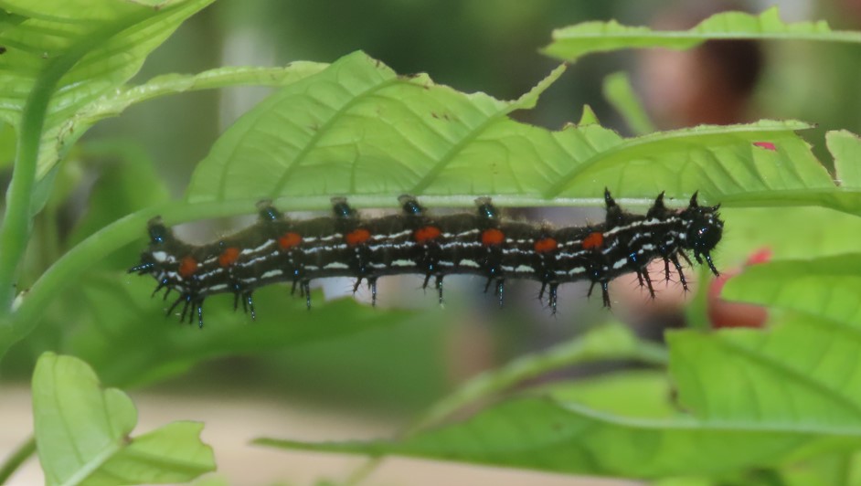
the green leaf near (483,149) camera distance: 3.2 in.
